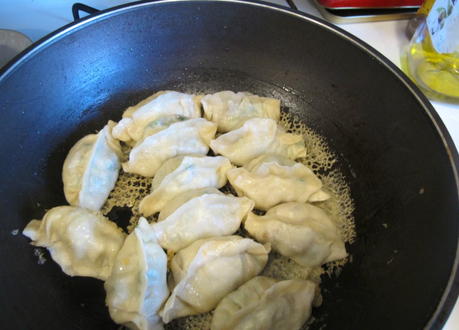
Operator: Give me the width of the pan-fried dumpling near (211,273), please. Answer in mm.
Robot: Probably around 38 millimetres.
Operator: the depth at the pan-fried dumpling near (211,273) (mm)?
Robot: I'd say 267 millimetres.
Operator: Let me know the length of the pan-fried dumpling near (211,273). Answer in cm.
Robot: I'd guess 8.0 centimetres.
